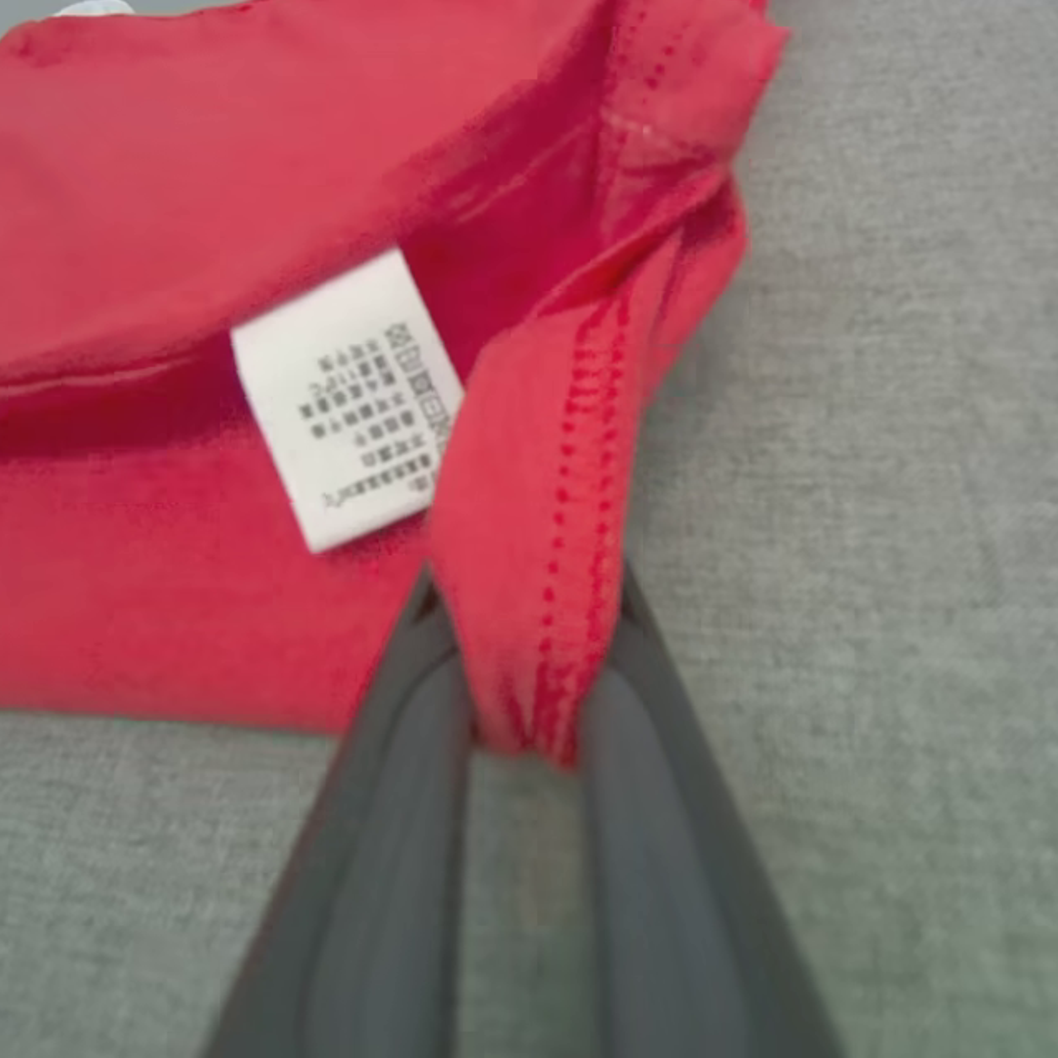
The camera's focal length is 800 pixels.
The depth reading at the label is 3.9 inches.
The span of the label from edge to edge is 1.0 inches.
